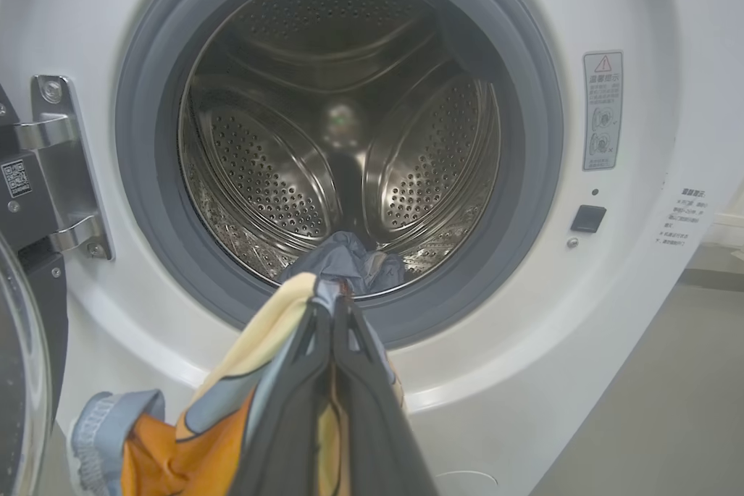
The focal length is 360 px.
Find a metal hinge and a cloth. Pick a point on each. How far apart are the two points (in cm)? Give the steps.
Metal hinge: pixel (48, 136), depth ≈ 22.9 cm
Cloth: pixel (337, 261), depth ≈ 49.0 cm
Difference in the image plane ≈ 21.0 cm
Depth difference = 49.0 - 22.9 = 26.1 cm
Straight-line distance = √(difference in the image plane² + depth difference²) = √(21.0² + 26.1²) = 33.5 cm
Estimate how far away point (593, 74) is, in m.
0.237
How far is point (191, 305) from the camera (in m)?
0.322
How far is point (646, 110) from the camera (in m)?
0.244
